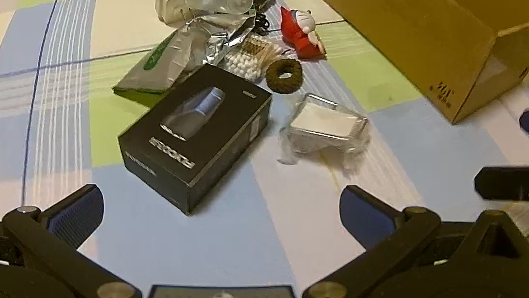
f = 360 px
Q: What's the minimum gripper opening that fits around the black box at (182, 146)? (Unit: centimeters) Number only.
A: 8.4
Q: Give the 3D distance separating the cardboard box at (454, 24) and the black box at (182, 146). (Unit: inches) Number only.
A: 11.8
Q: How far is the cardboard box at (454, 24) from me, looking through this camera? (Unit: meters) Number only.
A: 0.317
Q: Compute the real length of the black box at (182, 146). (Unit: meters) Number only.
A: 0.132
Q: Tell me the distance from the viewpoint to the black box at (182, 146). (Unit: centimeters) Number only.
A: 28.9
